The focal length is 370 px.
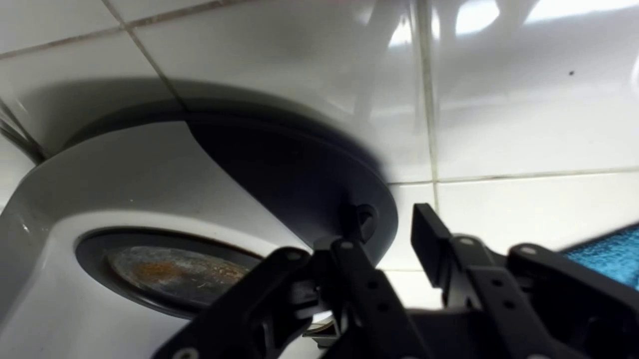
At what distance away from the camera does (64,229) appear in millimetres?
184

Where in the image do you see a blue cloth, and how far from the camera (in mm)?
(606, 254), 210 mm

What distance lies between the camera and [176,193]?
0.162 meters

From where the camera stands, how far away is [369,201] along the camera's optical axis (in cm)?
18.2

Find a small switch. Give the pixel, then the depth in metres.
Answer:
(366, 224), 0.175 metres

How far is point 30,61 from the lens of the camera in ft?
0.544

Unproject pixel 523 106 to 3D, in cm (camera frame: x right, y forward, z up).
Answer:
(8.1, 14.8, 3.0)

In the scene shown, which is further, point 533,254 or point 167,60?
point 167,60

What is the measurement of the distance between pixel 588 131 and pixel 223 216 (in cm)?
15.9

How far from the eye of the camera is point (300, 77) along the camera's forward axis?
151 mm

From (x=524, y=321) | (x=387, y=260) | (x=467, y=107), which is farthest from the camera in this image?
(x=387, y=260)

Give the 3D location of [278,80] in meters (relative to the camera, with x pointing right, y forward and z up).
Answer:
(-0.018, 0.154, 0.043)

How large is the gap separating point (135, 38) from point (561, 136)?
0.597 ft

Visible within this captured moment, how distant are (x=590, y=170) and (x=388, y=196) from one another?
9.4cm

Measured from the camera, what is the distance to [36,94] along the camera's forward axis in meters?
0.184

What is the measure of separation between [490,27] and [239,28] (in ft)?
0.291

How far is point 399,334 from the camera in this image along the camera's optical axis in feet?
0.253

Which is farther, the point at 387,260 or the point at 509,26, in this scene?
the point at 387,260

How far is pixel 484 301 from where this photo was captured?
0.090 meters

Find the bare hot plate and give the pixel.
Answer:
[180,274]
